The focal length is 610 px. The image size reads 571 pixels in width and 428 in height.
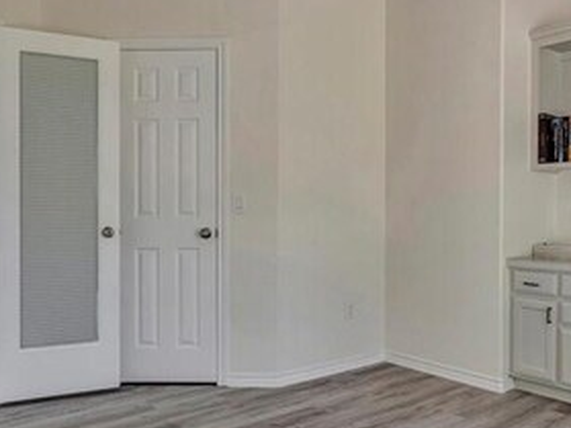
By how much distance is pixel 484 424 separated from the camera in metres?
2.93

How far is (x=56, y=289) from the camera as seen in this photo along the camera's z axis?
376 cm

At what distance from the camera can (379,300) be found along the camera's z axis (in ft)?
13.9

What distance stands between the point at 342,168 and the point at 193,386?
165cm

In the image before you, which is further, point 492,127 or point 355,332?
point 355,332

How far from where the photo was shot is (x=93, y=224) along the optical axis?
3817 mm

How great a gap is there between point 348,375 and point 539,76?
2.24 metres

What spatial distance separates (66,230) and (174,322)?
83 centimetres

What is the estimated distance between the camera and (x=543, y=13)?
3.60m

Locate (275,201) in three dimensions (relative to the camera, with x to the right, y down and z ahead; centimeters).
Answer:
(-3, -8, 379)

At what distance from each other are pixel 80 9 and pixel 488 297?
305cm

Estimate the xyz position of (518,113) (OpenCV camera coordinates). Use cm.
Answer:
(142, -61, 348)

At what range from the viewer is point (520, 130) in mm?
3498

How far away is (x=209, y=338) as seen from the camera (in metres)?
3.89

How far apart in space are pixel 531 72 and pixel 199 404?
2740 mm

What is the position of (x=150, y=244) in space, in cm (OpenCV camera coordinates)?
(-79, 19, 396)

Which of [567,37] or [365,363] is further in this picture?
[365,363]

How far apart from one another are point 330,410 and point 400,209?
4.81ft

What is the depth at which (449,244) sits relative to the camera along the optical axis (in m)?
3.74

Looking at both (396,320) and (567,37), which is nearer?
(567,37)

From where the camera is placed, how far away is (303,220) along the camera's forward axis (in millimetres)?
3905
